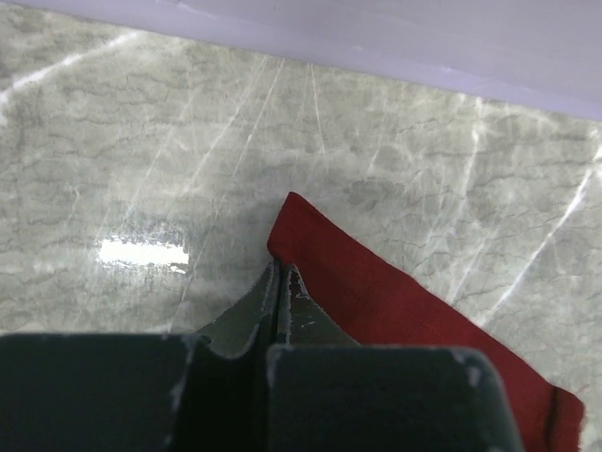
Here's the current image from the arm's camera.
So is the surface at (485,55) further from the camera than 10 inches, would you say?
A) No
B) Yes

A) No

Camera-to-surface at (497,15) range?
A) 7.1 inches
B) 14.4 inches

A) 7.1 inches

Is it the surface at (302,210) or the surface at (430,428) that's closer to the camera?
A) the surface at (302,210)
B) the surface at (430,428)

B) the surface at (430,428)

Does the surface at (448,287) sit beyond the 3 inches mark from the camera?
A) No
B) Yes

B) Yes

